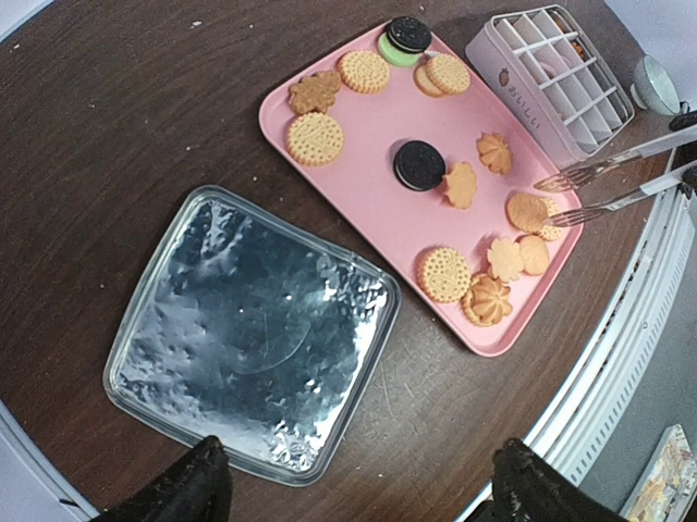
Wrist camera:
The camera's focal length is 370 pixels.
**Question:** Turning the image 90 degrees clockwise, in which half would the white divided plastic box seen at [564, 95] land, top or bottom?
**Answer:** bottom

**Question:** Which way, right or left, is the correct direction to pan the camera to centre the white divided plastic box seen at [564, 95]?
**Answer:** right

